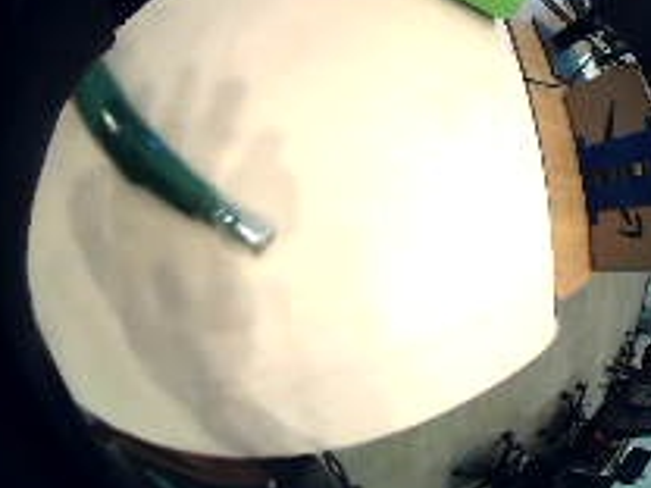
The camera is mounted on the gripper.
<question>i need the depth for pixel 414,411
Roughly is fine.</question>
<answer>17 cm</answer>
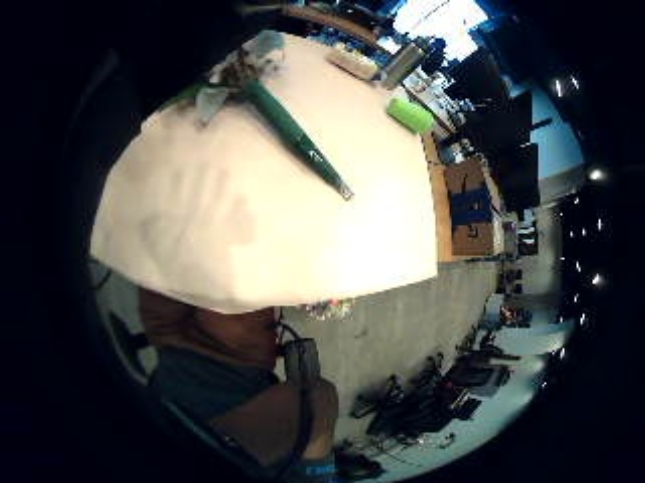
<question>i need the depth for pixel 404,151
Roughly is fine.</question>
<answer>36 cm</answer>
